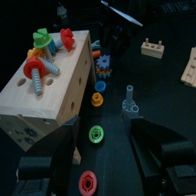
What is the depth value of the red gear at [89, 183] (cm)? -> Roughly 21.3 centimetres.
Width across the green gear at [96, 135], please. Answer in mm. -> It measures about 31 millimetres.
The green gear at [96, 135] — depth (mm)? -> 261 millimetres from the camera.
